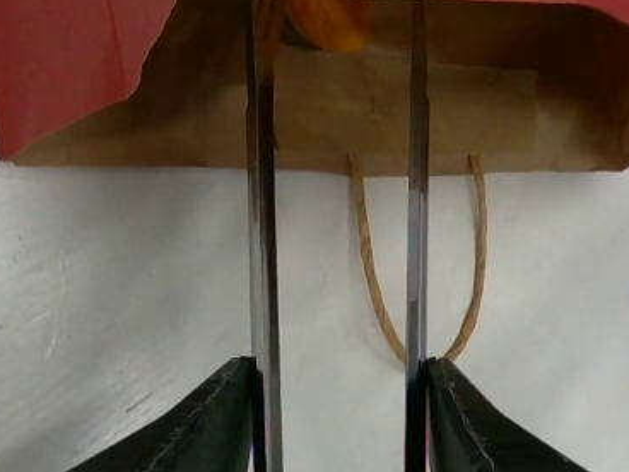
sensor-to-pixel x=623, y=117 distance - 0.348 m
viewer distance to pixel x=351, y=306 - 0.260 m
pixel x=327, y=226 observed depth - 0.259 m
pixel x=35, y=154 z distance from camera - 0.201 m
